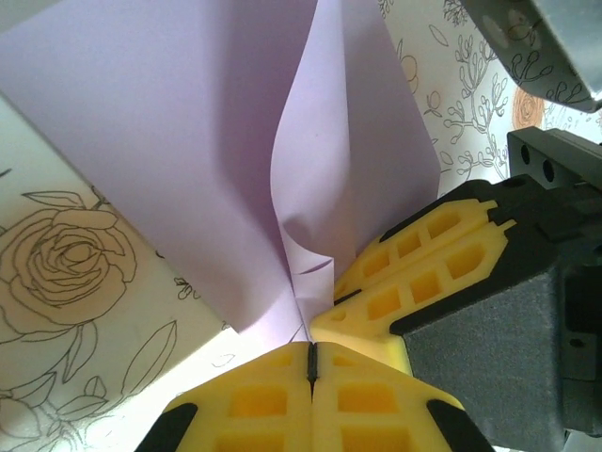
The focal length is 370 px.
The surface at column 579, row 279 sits 82 mm from the camera.
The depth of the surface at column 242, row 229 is 100 mm.
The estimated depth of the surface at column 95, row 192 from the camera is 76 mm.
